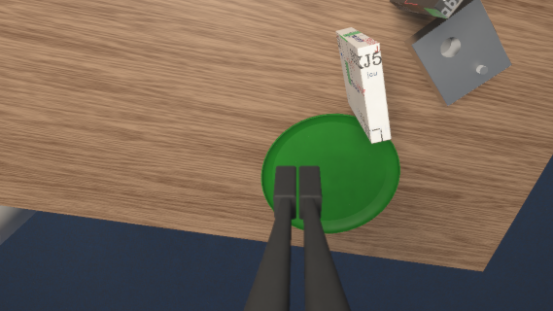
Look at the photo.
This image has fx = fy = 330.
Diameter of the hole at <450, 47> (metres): 0.021
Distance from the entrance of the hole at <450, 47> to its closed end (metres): 0.021
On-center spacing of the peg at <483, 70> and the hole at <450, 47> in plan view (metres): 0.044
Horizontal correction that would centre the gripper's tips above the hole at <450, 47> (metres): 0.174
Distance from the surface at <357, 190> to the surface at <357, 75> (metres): 0.205
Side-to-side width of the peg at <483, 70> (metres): 0.009
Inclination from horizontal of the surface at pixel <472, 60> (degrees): 0
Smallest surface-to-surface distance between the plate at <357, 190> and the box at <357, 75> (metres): 0.010
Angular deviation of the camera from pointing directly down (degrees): 27
